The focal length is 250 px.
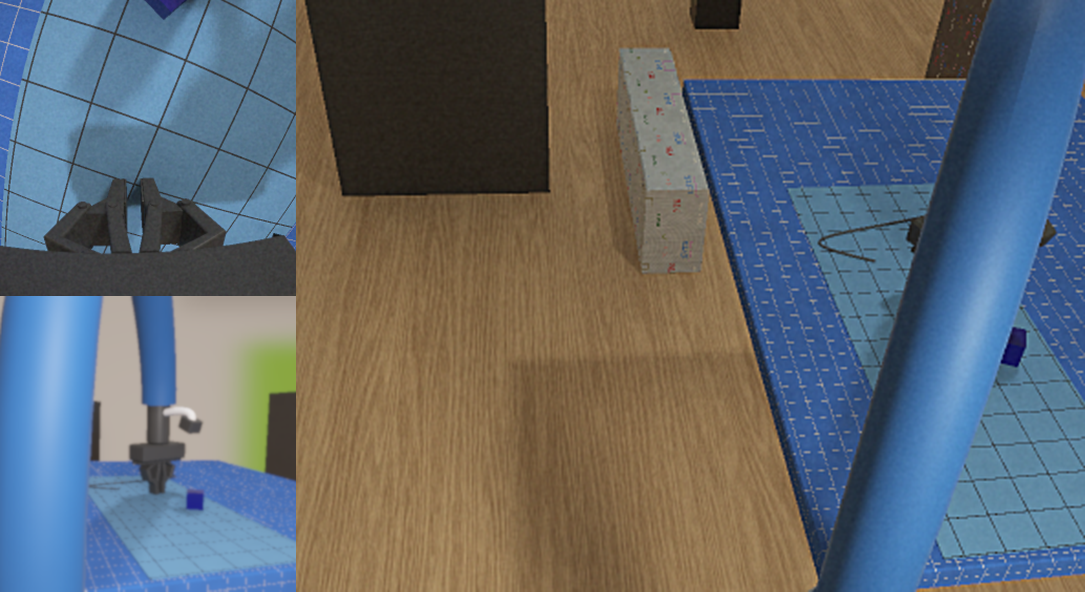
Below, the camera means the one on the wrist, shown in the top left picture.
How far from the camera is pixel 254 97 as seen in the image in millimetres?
130

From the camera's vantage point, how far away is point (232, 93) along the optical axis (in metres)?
0.129

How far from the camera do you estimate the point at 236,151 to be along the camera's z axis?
0.143 m

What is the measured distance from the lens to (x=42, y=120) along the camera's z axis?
0.429 feet

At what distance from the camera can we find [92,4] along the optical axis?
10.8 centimetres

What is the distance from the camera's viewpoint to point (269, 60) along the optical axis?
0.400 feet
